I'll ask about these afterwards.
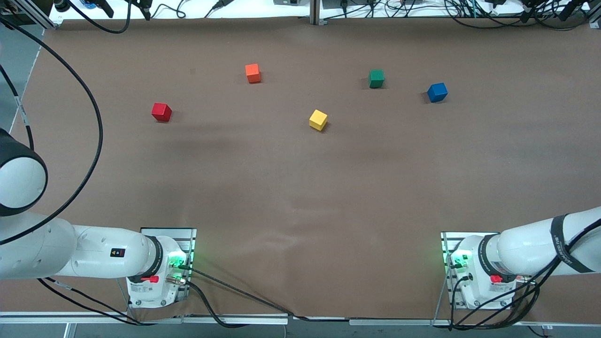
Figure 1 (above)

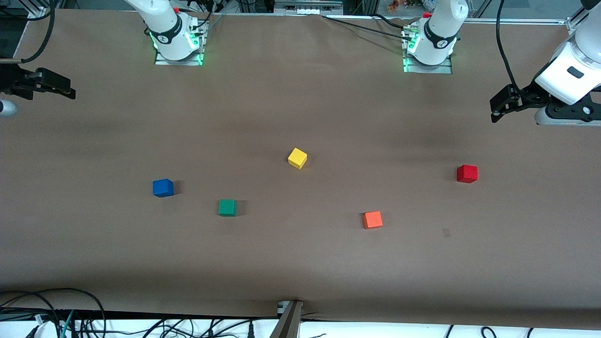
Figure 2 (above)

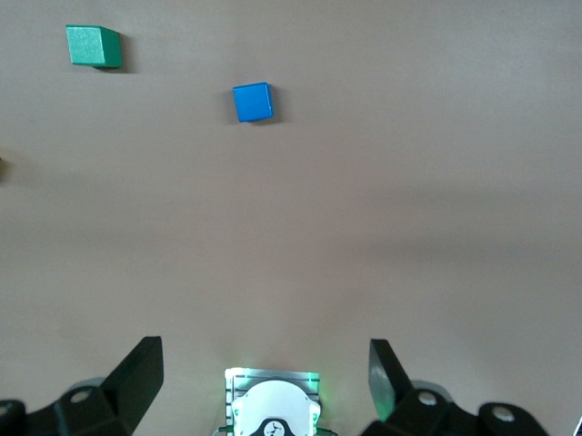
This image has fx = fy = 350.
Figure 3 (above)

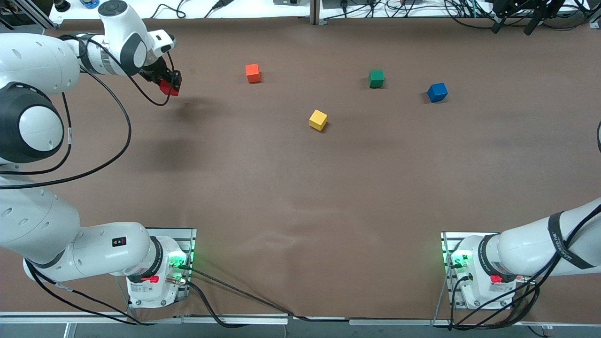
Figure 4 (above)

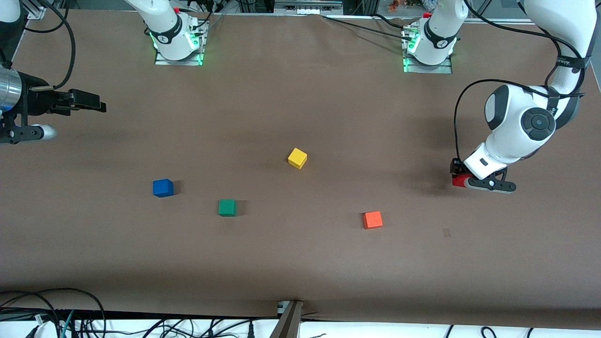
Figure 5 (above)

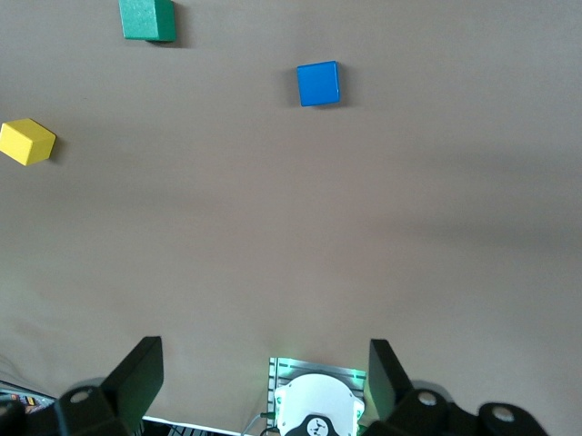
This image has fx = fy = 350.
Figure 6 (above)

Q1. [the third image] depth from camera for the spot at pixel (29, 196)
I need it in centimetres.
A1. approx. 61.1 centimetres

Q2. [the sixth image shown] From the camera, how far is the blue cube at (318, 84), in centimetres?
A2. approx. 45.0 centimetres

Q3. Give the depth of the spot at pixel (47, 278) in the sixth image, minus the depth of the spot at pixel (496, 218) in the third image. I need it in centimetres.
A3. 10.7 centimetres

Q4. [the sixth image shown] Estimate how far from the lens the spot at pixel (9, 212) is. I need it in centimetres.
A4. approx. 65.9 centimetres

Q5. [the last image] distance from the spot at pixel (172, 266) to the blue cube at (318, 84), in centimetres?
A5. approx. 42.2 centimetres

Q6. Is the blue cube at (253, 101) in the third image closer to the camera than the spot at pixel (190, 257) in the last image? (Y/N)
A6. Y

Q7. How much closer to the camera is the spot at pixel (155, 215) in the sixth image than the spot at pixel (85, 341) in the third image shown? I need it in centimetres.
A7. 9.4 centimetres

